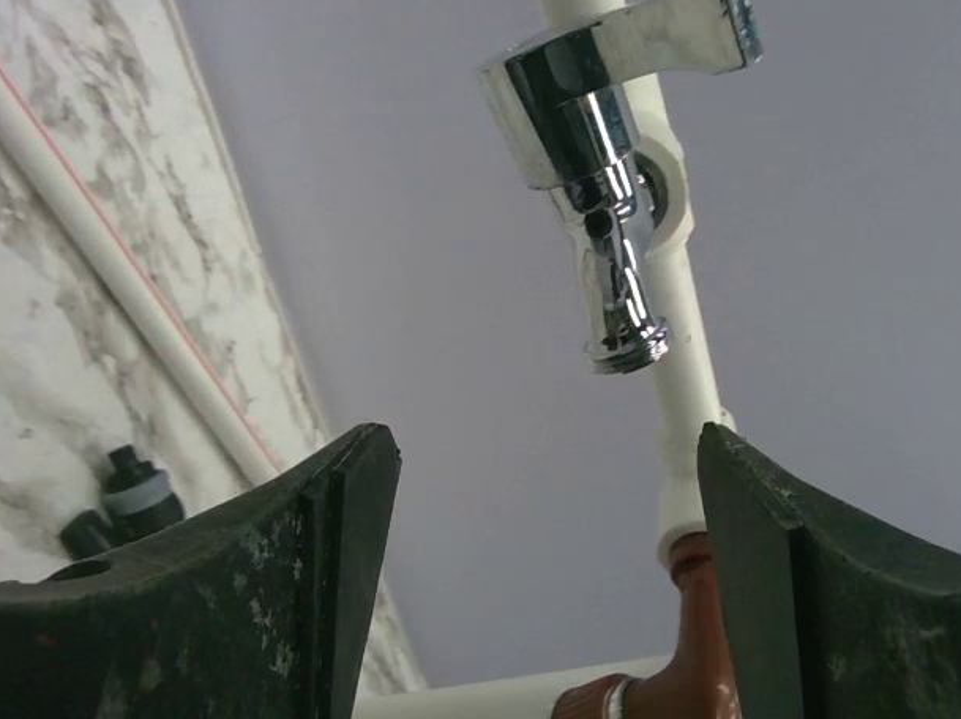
Query: From the camera, how far is the chrome faucet? Tell me briefly.
Result: Roughly 5.4 inches from the viewpoint.
Query: With a tolerance of 1 inch, is the gripper pointed at the chrome faucet? True or false?
Result: False.
